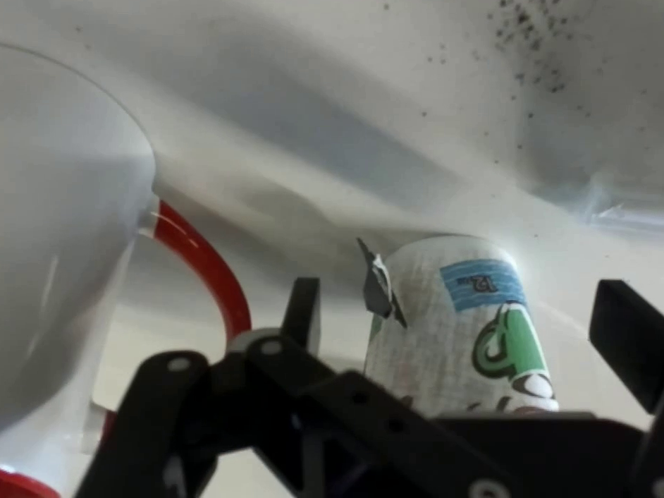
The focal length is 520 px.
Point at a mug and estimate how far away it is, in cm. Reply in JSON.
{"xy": [22, 238], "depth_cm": 12.0}
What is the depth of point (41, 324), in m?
0.116
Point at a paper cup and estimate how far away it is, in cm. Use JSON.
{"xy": [445, 336], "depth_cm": 17.5}
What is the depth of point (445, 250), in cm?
20.1
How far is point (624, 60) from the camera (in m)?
0.140
